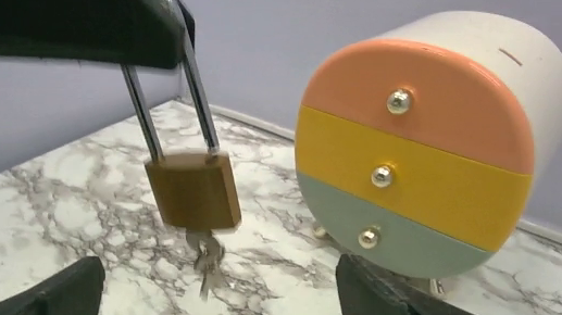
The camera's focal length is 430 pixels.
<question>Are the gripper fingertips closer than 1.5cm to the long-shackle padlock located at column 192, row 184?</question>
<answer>No</answer>
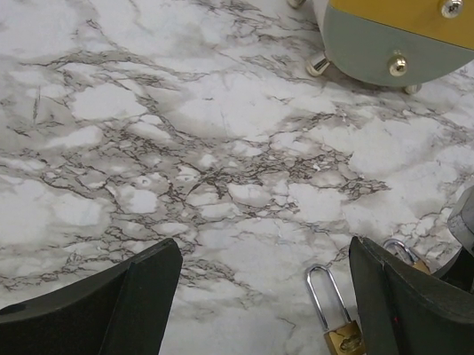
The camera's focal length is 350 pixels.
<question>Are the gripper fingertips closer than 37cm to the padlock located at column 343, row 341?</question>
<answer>Yes</answer>
